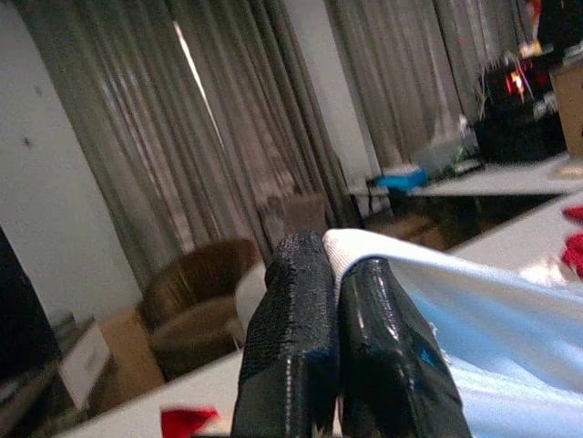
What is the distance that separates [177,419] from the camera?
53.6cm

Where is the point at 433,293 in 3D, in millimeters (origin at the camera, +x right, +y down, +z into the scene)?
(36, 19, 95)

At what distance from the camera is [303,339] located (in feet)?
0.20

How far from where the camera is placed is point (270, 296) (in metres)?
0.07

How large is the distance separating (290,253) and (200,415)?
53.6 centimetres

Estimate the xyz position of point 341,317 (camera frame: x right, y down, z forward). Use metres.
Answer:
(0.009, 0.018, 0.069)

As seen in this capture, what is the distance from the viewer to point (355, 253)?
8.1cm

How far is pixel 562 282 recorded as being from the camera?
640 mm

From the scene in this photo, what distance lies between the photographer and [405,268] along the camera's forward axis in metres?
0.09

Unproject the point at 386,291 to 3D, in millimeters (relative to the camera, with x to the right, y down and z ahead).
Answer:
(17, 13, 69)

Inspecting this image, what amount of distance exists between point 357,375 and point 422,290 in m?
0.04

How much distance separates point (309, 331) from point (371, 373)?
0.039 ft

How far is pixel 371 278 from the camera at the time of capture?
0.07m

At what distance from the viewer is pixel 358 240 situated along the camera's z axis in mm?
87

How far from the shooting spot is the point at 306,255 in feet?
0.27
